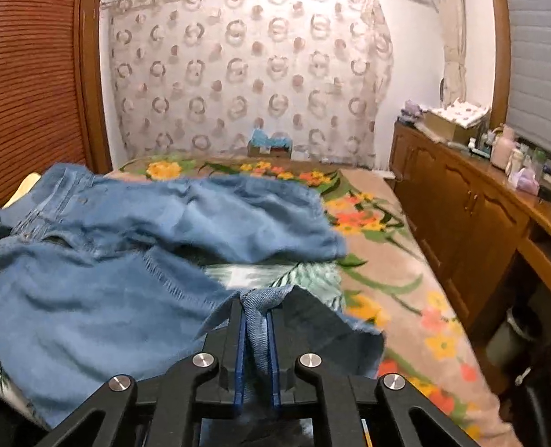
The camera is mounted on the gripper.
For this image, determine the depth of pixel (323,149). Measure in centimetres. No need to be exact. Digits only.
218
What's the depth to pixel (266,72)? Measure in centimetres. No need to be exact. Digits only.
189
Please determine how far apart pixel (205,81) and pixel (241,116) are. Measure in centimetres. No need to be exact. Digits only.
40
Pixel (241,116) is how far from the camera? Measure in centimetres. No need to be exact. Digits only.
202
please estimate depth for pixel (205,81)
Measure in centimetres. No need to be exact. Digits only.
186
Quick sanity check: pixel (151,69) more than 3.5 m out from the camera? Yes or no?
No.
